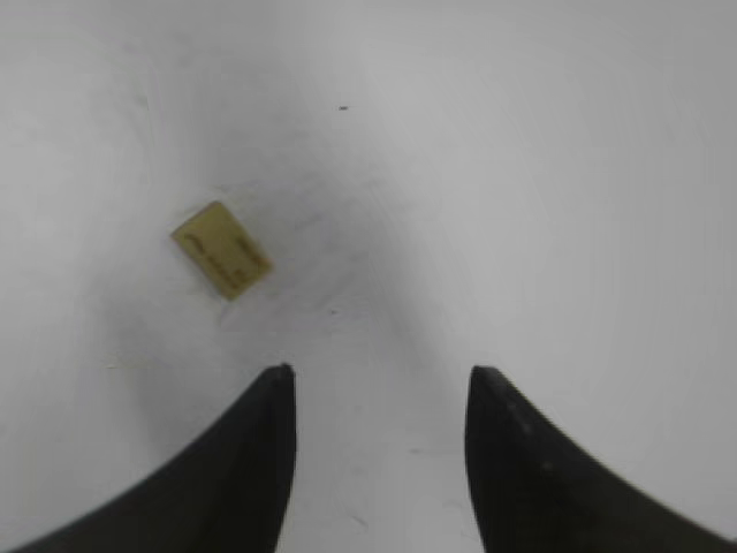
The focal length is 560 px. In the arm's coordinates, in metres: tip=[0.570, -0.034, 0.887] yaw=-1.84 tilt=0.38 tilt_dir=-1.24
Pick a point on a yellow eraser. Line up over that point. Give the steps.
Yellow eraser: pixel (213, 239)
Spot straight below the gripper: (287, 299)
Error right in the picture ≈ -0.028 m
Error up in the picture ≈ 0.026 m
Picture right, in the arm's axes = (cos(yaw), sin(yaw)) = (cos(-1.84), sin(-1.84)) = (-0.266, -0.964)
Picture up, in the arm's axes = (-sin(yaw), cos(yaw)) = (0.964, -0.266)
Move = error right * picture right + error up * picture up = -0.028 * (-0.266, -0.964) + 0.026 * (0.964, -0.266) = (0.033, 0.020) m
New position = tip + move = (0.570, -0.034) + (0.033, 0.020) = (0.603, -0.014) m
Length of the move = sqrt(0.033^2 + 0.020^2) = 0.039 m
Lined up to begin with (within 0.02 m)? 0.039 >= 0.02, so no
